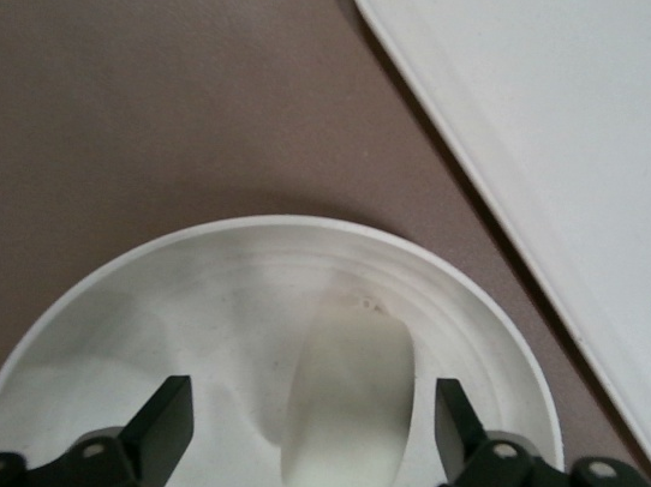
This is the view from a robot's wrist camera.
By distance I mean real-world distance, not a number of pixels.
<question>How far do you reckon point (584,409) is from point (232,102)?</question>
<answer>7.1 inches</answer>
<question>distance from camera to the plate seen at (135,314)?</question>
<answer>6.3 inches</answer>
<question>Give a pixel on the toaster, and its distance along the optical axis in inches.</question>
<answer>can't see any toaster</answer>
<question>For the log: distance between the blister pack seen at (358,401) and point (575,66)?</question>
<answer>not found</answer>
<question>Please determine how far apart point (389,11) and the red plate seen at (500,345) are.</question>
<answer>not in view</answer>
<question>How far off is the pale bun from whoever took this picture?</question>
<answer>5.3 inches</answer>
